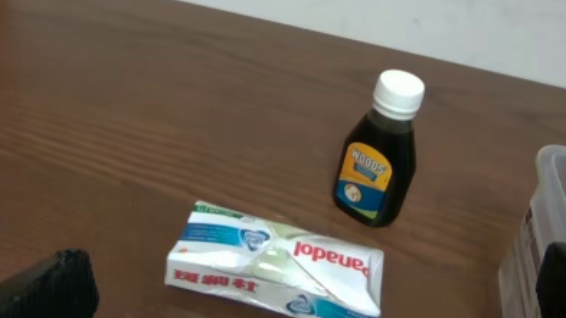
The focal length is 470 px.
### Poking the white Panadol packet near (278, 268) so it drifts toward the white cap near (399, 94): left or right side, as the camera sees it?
Left

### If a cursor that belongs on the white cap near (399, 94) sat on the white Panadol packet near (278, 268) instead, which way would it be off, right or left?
Left

